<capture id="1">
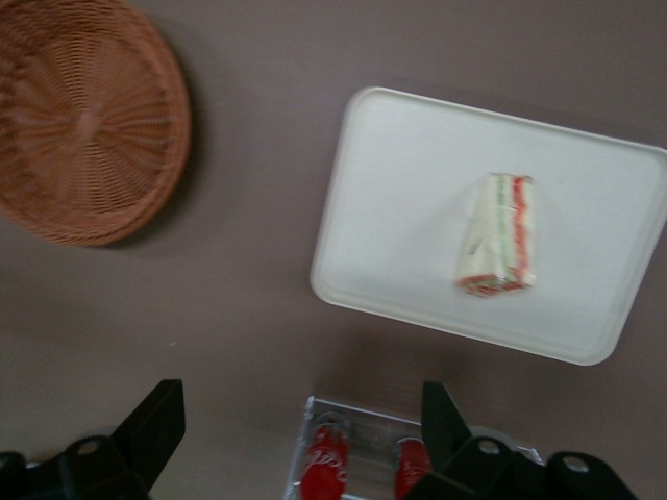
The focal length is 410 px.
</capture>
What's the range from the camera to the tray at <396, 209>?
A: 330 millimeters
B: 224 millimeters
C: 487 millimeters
C
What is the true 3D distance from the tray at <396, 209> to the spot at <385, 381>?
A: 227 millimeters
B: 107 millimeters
A
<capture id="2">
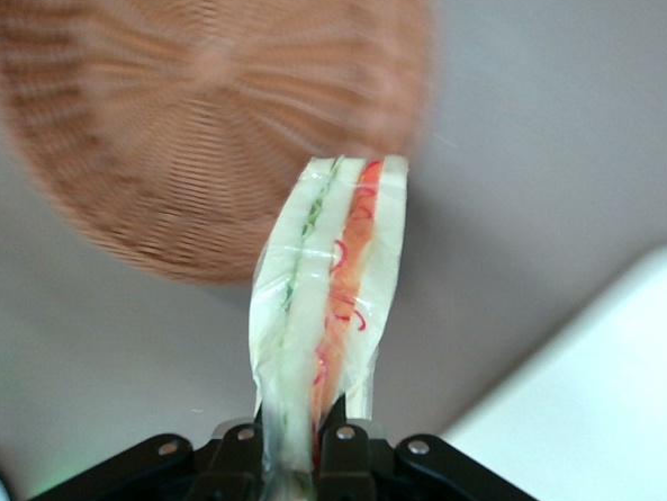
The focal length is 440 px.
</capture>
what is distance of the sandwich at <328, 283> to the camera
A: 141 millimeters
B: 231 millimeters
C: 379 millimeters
A
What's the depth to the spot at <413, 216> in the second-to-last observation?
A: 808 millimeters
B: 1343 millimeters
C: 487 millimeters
C
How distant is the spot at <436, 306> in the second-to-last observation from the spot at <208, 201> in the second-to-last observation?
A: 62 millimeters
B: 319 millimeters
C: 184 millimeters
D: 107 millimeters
B
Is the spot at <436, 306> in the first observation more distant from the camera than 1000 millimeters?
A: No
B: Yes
A
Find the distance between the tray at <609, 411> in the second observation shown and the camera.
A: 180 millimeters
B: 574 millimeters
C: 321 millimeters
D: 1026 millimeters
C
